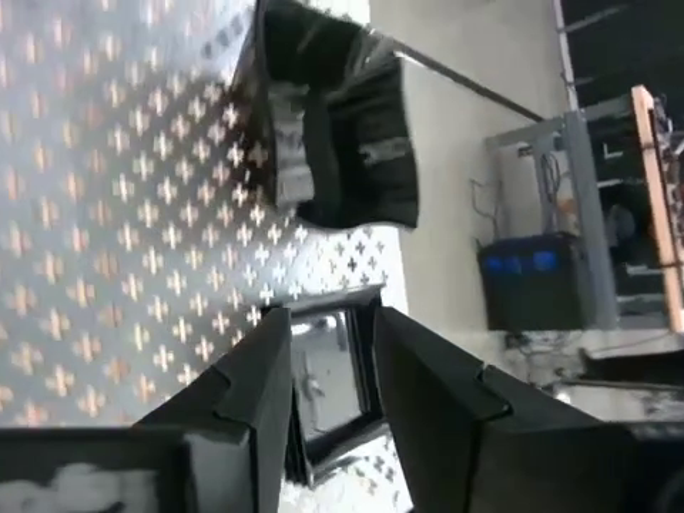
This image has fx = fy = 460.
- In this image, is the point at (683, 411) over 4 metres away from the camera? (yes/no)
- no
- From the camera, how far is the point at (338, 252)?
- 0.222 metres
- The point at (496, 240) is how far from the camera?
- 2.962 metres
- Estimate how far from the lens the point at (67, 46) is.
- 0.134 metres
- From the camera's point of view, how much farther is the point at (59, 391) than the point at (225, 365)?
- 0.048 metres
